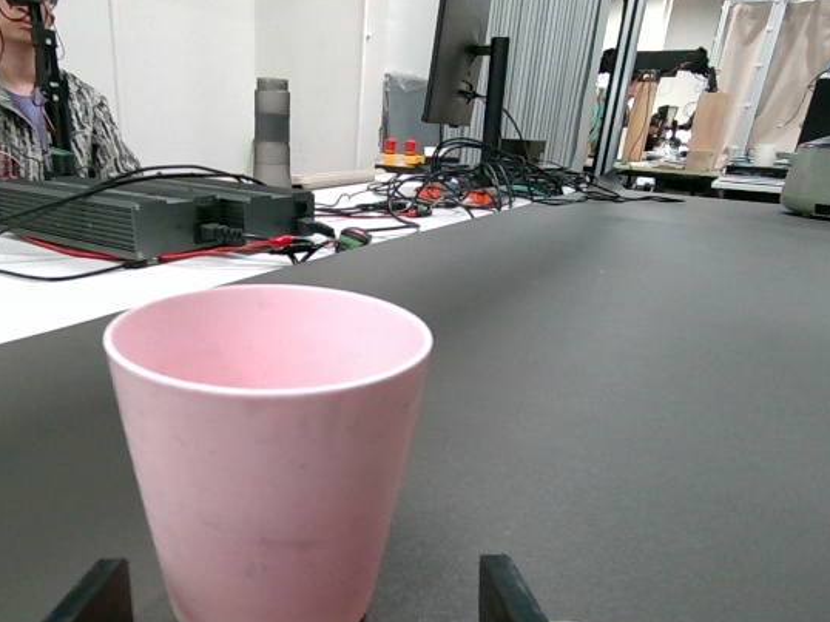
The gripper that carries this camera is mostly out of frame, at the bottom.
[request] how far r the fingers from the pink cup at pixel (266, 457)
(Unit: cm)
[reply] Something like 6.7 cm.
